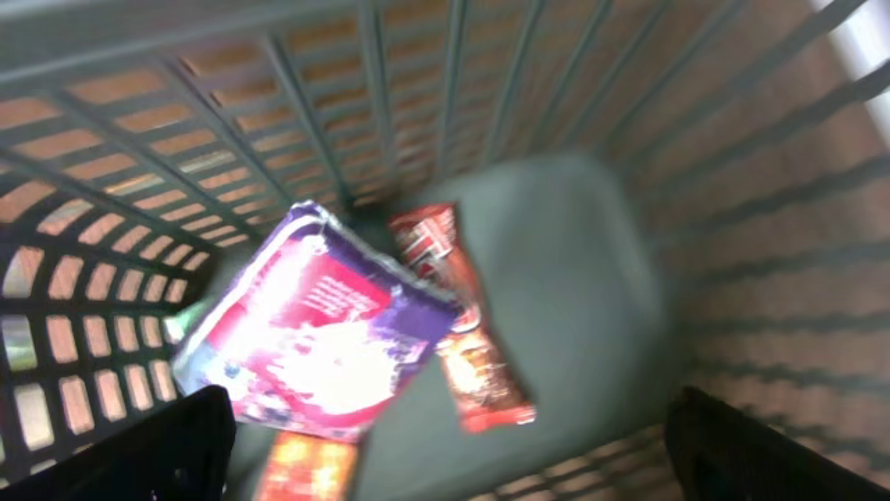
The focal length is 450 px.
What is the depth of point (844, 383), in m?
0.24
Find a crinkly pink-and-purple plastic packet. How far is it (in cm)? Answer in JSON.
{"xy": [316, 336], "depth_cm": 25.8}
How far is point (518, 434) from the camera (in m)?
0.35
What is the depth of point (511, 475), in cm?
32.9
